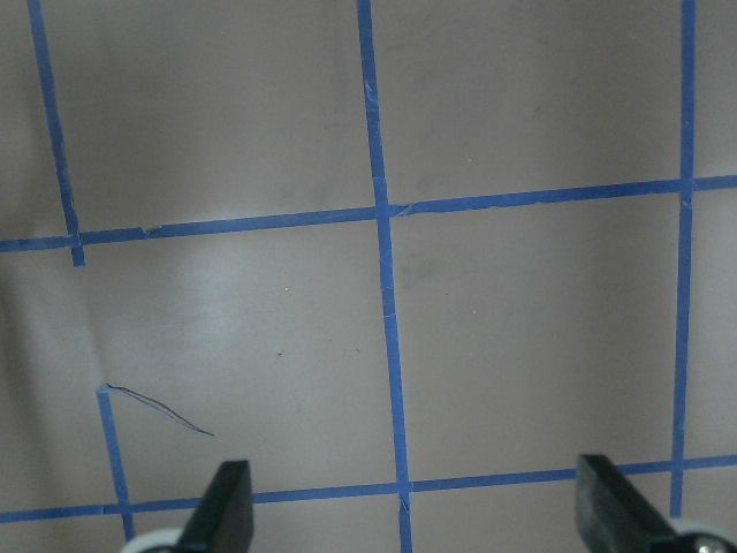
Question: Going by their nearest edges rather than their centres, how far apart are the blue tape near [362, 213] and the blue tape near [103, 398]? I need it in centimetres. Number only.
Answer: 12

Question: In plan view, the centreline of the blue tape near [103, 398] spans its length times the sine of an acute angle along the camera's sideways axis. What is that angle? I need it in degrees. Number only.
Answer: 6

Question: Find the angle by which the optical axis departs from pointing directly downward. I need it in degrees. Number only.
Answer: 11

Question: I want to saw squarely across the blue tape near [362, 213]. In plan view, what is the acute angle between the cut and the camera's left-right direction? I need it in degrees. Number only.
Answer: 84

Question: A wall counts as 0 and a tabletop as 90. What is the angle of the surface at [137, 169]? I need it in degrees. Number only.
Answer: 90

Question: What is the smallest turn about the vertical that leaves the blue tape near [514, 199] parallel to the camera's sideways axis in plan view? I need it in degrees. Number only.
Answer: 5

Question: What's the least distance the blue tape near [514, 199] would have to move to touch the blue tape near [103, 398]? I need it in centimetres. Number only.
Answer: 28

